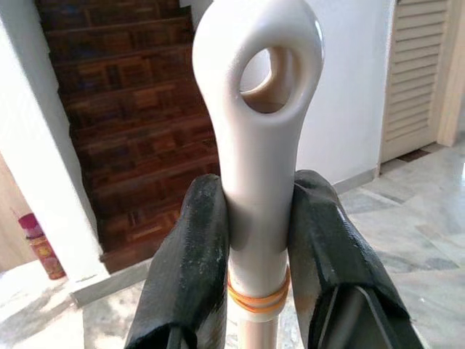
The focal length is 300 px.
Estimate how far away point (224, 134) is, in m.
0.070
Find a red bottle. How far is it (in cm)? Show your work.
Location: (43, 248)
Endpoints: (24, 215), (57, 278)
Apparent size = sqrt((57 - 24)**2 + (278 - 215)**2) = 71 px
Actual size ~ 27.6 cm
Distance from the camera = focal length * actual size / apparent size = 300 * 27.6 / 71 = 116.6 cm
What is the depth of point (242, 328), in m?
0.113
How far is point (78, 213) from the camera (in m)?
0.890
